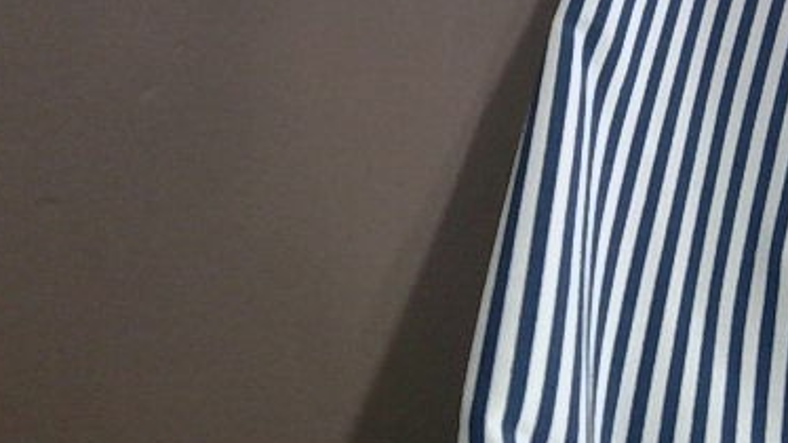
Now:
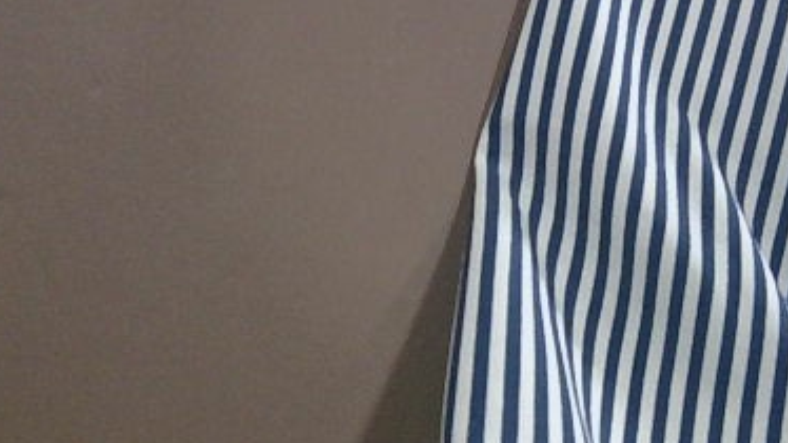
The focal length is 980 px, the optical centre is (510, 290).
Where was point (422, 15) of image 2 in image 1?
[477, 17]
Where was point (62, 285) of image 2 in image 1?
[110, 291]
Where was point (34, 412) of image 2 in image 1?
[81, 420]
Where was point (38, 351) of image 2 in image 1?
[86, 357]
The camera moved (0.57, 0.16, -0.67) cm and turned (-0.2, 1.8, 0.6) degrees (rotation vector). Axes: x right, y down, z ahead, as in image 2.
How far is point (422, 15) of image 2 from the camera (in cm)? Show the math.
Same point in image 1: (477, 17)
Lens distortion: small
Corrected for the turn = (477, 17) rotated by (0.2, -1.8, -0.6) degrees = (443, 13)
Parallax in x = 443 − 422 = 21 px
Pixels from centre = 443 − 510 = -67 px
Depth = (focal length × move right − pixels from centre × move ahead) ÷ parallax = (980 × 0.57 − (-67) × (-0.67)) ÷ 21 = (558.6 − 44.89) ÷ 21 = 513.71 ÷ 21 = 24.5 cm
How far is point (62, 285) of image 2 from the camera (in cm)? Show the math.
Same point in image 1: (110, 291)
Lens distortion: small
Corrected for the turn = (110, 291) rotated by (0.2, -1.8, -0.6) degrees = (74, 292)
Parallax in x = 74 − 62 = 12 px
Pixels from centre = 74 − 510 = -436 px
Depth = (focal length × move right − pixels from centre × move ahead) ÷ parallax = (980 × 0.57 − (-436) × (-0.67)) ÷ 12 = (558.6 − 292.12) ÷ 12 = 266.48 ÷ 12 = 22.2 cm
